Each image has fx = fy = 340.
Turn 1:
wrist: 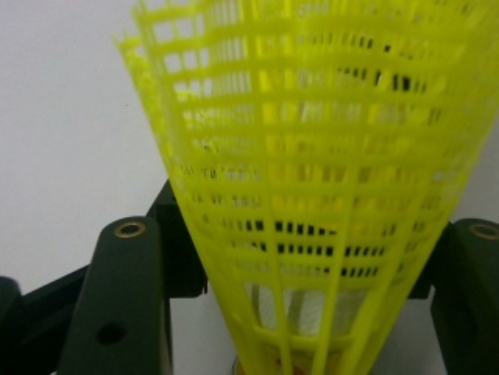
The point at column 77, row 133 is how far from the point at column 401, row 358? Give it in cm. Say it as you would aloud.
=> Fourteen centimetres.
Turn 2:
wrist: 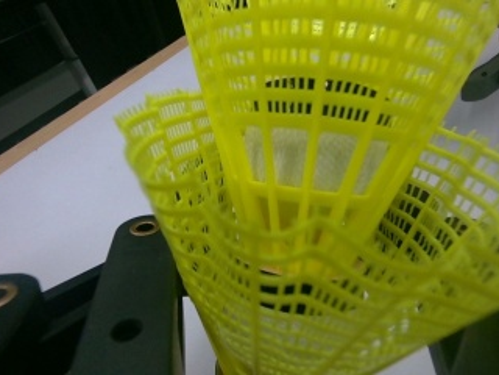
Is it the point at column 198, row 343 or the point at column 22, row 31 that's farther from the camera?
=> The point at column 22, row 31.
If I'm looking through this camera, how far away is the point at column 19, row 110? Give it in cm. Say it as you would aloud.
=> One hundred sixty centimetres.
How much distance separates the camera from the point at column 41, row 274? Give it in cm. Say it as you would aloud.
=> Twenty-four centimetres.
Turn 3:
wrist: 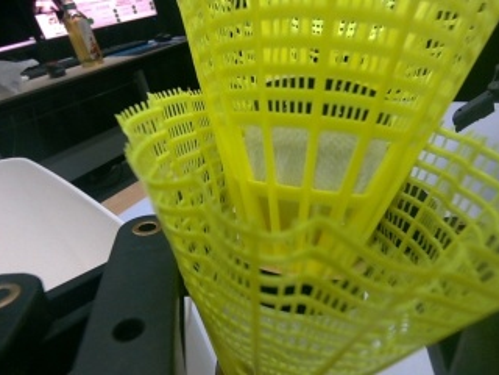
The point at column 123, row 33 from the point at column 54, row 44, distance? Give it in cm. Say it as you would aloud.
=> Thirty-seven centimetres.
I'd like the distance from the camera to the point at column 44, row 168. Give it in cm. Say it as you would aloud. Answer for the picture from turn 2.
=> Thirty-six centimetres.
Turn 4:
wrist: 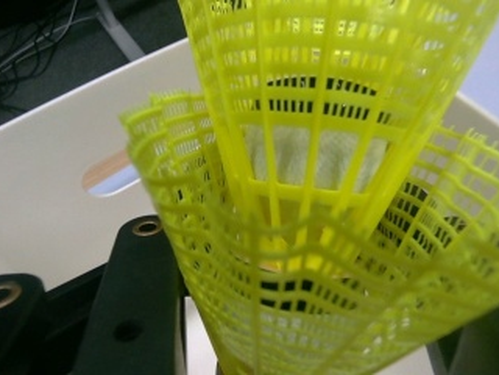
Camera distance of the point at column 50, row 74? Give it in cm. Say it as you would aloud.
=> One hundred forty-three centimetres.
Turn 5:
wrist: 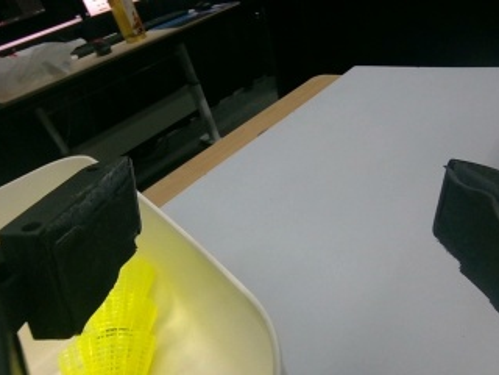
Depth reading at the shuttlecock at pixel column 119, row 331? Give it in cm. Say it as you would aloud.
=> Twenty-five centimetres.
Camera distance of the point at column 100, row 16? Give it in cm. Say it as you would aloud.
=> One hundred sixty-one centimetres.
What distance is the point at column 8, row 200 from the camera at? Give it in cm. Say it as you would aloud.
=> Twenty-six centimetres.
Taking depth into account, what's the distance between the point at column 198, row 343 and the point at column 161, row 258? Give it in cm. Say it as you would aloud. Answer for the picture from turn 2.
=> Twelve centimetres.
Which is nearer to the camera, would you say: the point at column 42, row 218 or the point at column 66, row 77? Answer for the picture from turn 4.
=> The point at column 42, row 218.
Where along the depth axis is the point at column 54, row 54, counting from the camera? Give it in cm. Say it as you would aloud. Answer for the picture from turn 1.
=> Seventeen centimetres.
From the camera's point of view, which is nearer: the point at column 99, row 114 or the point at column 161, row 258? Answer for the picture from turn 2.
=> The point at column 161, row 258.
